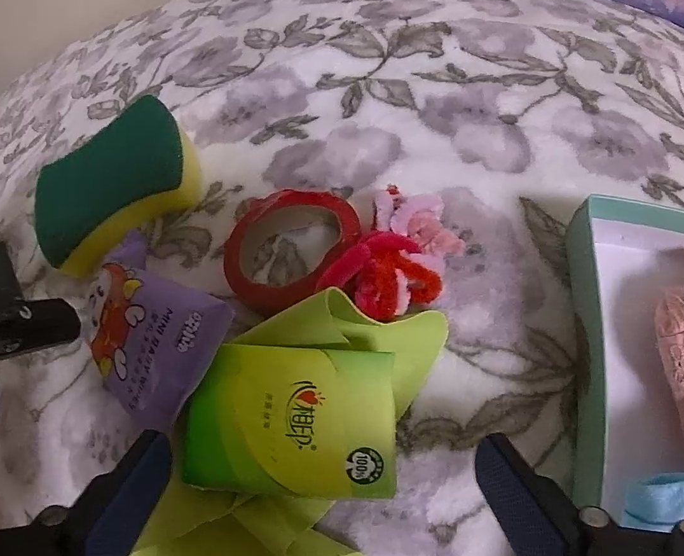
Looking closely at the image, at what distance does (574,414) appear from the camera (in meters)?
0.122

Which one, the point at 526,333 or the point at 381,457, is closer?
the point at 381,457

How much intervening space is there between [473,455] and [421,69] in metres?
0.213

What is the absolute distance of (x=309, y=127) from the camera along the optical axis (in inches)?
8.07

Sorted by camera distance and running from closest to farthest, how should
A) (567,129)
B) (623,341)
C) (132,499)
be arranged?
(132,499), (623,341), (567,129)

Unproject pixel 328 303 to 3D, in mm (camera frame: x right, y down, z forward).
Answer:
(-4, 8, 118)

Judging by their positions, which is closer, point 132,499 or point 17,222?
point 132,499

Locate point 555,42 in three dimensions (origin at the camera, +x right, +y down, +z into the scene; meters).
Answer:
(0.150, -0.169, 0.208)

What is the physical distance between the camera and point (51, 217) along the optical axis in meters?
0.171

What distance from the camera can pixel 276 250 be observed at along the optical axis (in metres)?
0.172

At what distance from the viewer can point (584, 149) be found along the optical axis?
173mm

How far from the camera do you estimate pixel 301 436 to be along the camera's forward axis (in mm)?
106

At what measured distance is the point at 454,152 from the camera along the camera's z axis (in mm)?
182

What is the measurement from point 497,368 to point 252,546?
11.1cm

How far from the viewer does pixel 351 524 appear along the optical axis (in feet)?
0.388

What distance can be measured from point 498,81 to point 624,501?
22.5 centimetres

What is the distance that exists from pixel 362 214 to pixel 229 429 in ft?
0.355

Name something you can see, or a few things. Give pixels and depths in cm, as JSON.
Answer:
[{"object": "glossy green tissue packet", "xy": [290, 424], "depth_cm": 10.8}]
